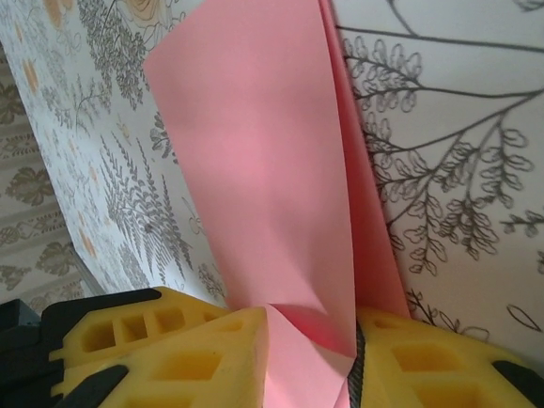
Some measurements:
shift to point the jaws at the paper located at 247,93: left by 1.6 centimetres, up by 5.1 centimetres
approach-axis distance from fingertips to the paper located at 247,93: 3.1 centimetres
